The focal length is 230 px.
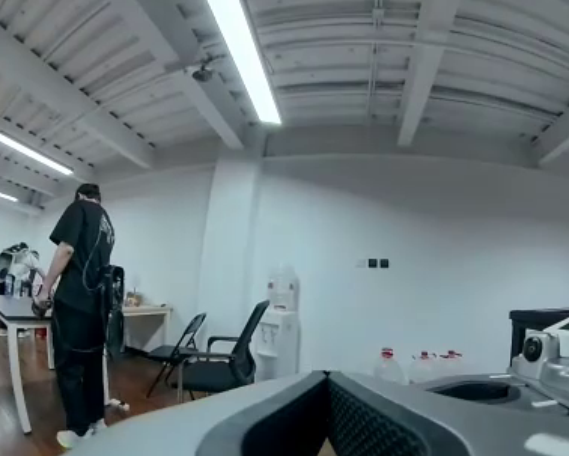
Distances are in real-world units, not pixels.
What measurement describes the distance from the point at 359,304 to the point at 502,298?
1488 millimetres

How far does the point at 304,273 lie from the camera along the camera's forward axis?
2.146 m

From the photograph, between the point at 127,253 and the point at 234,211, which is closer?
the point at 234,211

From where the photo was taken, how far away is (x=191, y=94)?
1.771 m

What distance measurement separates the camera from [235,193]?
237.7 centimetres

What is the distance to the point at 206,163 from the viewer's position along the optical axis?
2760 millimetres

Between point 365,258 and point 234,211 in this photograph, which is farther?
point 234,211

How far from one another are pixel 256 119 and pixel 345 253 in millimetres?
1745

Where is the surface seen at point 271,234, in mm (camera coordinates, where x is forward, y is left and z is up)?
(2332, 131, -59)

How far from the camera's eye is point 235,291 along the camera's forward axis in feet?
6.869

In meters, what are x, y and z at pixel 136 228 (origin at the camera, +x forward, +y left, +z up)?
(2.826, 1.947, 0.055)

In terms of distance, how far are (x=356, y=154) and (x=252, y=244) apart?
1.424 metres

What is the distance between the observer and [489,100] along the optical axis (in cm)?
153.4

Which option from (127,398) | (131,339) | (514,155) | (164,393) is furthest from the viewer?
(131,339)

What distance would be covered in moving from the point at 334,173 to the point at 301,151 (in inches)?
17.40

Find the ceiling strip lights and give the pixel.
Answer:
(237, 44)

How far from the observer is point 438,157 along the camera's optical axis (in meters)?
2.103

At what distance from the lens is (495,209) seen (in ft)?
5.900
